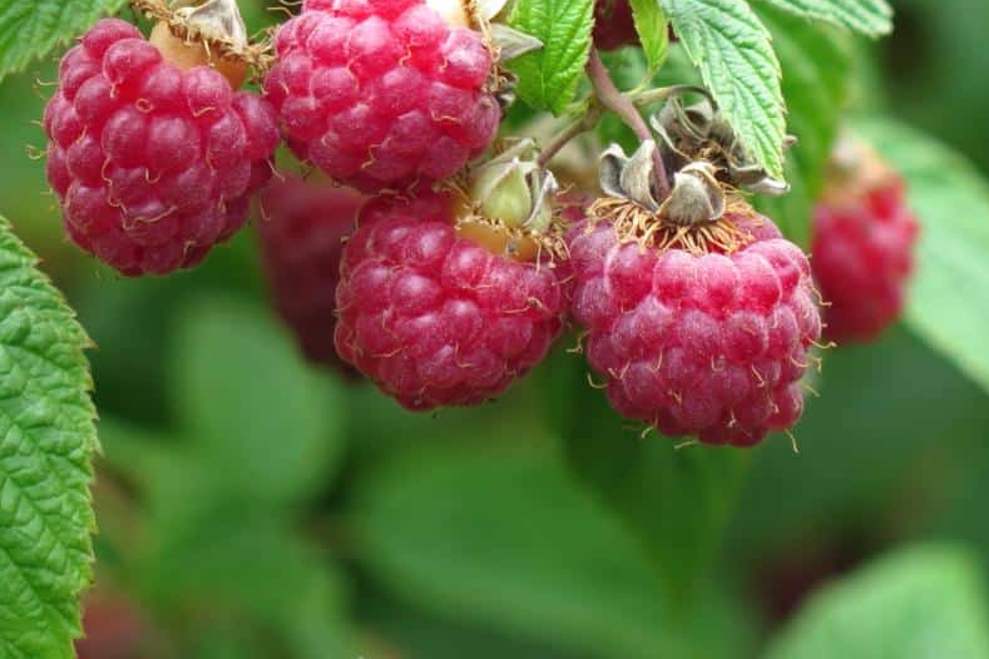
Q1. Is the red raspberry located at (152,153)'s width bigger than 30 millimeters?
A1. No.

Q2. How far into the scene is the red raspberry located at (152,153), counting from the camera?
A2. About 221 millimeters.

